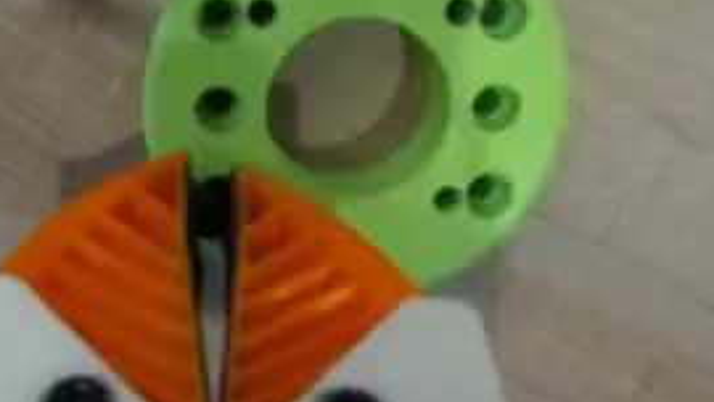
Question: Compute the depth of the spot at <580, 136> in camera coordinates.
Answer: 0.233 m

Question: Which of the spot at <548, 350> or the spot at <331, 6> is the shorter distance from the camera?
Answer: the spot at <331, 6>

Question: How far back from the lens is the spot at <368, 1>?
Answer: 0.196 m

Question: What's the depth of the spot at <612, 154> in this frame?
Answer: 0.236 m

